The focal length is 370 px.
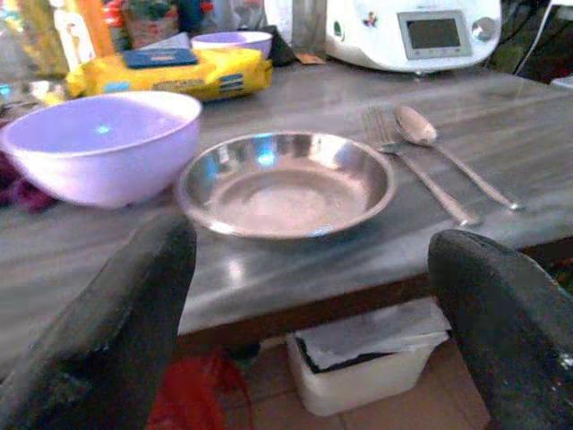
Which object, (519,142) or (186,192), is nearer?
(186,192)

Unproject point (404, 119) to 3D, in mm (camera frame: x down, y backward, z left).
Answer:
(-100, -379, -121)

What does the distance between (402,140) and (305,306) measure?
21.7cm

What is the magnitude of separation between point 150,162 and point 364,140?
0.208 meters

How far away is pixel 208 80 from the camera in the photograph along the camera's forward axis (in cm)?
46.7

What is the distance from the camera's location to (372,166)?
0.284 metres

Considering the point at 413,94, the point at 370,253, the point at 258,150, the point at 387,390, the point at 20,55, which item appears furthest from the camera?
the point at 387,390

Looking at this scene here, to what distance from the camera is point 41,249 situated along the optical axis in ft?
0.789

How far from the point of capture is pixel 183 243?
9.0 centimetres

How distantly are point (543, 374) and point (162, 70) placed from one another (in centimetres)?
47.3

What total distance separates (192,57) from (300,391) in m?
0.742

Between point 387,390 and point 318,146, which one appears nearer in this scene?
point 318,146

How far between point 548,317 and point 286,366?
95.5 centimetres

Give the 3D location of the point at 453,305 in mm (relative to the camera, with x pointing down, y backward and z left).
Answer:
(22, -89, -41)

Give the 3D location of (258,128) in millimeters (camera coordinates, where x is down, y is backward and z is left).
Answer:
(-94, -395, 33)

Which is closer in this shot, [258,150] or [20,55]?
[258,150]

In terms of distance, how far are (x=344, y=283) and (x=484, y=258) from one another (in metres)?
0.146

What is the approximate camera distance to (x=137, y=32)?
564mm

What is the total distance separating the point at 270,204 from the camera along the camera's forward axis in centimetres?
27.5

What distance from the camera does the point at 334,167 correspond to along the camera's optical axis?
300mm

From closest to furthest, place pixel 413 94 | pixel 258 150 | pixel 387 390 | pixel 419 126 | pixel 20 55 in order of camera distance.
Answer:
pixel 258 150 → pixel 419 126 → pixel 413 94 → pixel 20 55 → pixel 387 390

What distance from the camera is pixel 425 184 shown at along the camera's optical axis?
0.291m

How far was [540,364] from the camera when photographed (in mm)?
61
